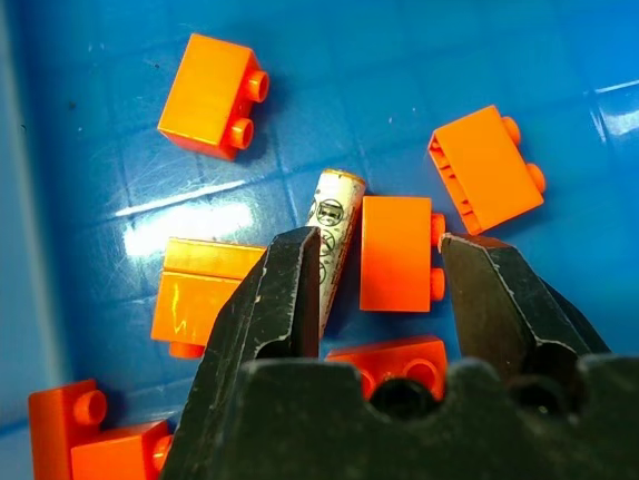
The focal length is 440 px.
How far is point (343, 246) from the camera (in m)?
0.119
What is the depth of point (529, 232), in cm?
12.9
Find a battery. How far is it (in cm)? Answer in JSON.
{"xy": [333, 224], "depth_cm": 11.6}
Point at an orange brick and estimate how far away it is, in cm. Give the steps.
Pixel: (397, 252)
Endpoints: (401, 311), (405, 197)
Size in the image = sqrt((405 - 401)^2 + (311 - 197)^2) = 114 px
True size ≈ 3.0 cm
Distance from the camera = focal length * true size / size in the image = 440 * 3.0 / 114 = 11.6 cm
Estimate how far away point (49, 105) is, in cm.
13.6
